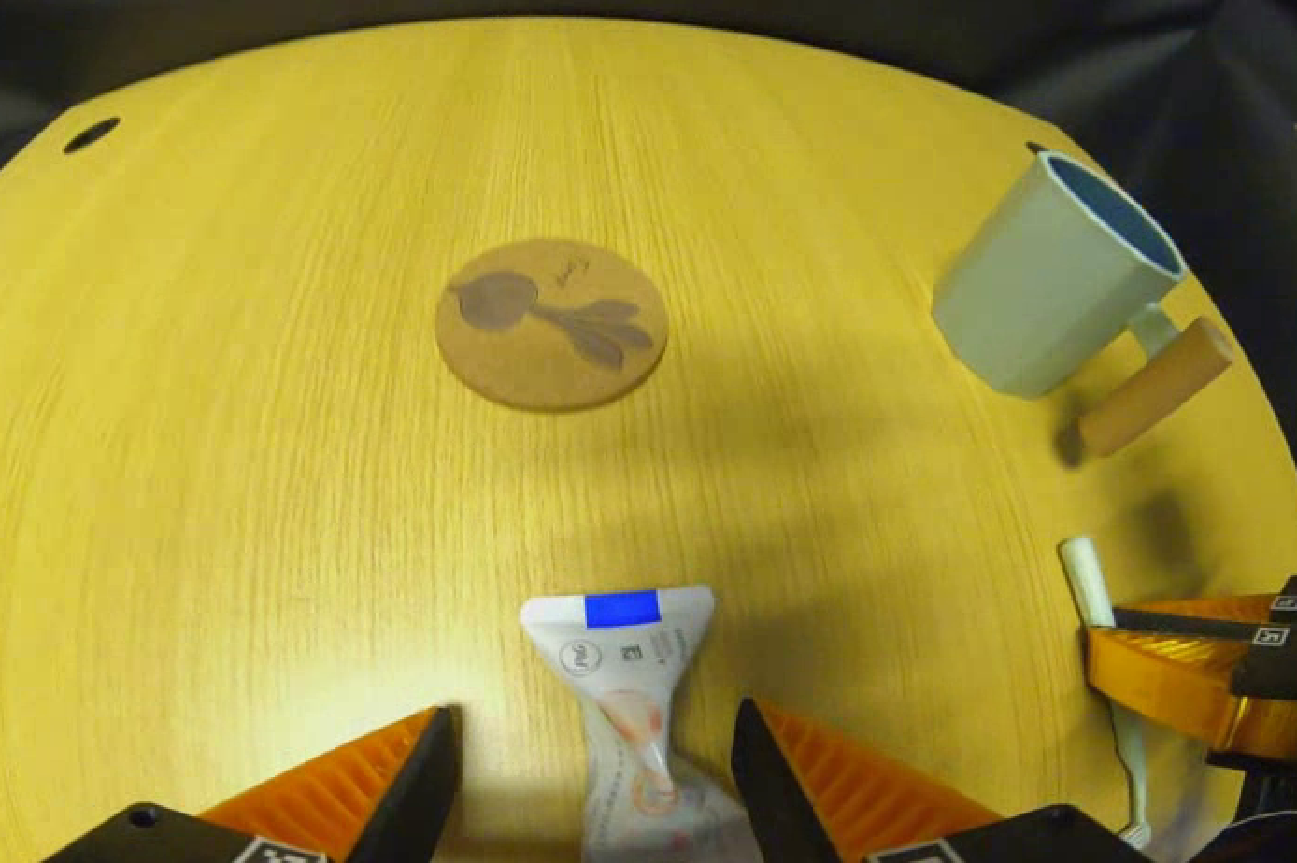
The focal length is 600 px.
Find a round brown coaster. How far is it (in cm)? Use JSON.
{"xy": [550, 311], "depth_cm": 21.2}
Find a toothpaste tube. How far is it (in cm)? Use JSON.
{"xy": [666, 839], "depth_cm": 12.5}
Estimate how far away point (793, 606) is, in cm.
17.6
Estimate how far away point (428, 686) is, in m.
0.155
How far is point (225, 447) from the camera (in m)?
0.177
